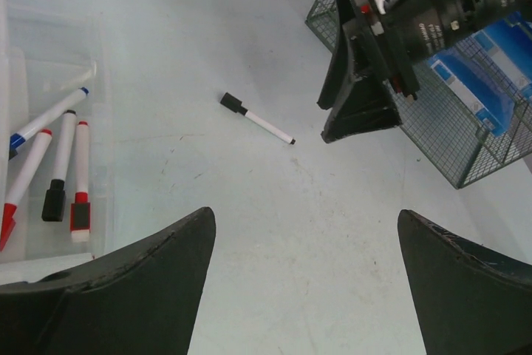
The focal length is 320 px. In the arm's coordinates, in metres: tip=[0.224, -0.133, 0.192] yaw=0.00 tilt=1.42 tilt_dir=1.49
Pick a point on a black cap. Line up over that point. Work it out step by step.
Black cap: at (52, 212)
Where the gripper would land: (213, 287)
Offset right in the image: about -0.135 m
Offset up in the image: about 0.040 m
Image right, in the arm's axes = (cos(yaw), sin(yaw)) = (cos(0.00), sin(0.00)) = (1.000, 0.000)
Image up, in the arm's axes = (-sin(yaw), cos(yaw)) = (0.000, 1.000)
Move = offset right * image right + offset up * image up = -0.135 * (1.000, 0.000) + 0.040 * (0.000, 1.000) = (-0.135, 0.040) m
New position = tip + move = (0.224, -0.133) + (-0.135, 0.040) = (0.089, -0.093) m
Distance to move = sqrt((-0.135)^2 + 0.040^2) = 0.141 m
Lined up already (within 0.02 m)? 0.141 >= 0.02, so no
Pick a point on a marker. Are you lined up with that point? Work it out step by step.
Marker: at (231, 103)
Where the gripper would land: (213, 287)
Offset right in the image: about -0.011 m (measured in the arm's xy plane; from this camera angle, the point appears right of the landing spot)
Offset up in the image: about 0.213 m
Image right, in the arm's axes = (cos(yaw), sin(yaw)) = (cos(0.00), sin(0.00)) = (1.000, 0.000)
Image up, in the arm's axes = (-sin(yaw), cos(yaw)) = (0.000, 1.000)
Move = offset right * image right + offset up * image up = -0.011 * (1.000, 0.000) + 0.213 * (0.000, 1.000) = (-0.011, 0.213) m
New position = tip + move = (0.224, -0.133) + (-0.011, 0.213) = (0.213, 0.080) m
Distance to move = sqrt((-0.011)^2 + 0.213^2) = 0.213 m
Lined up (within 0.02 m)? 0.213 >= 0.02, so no
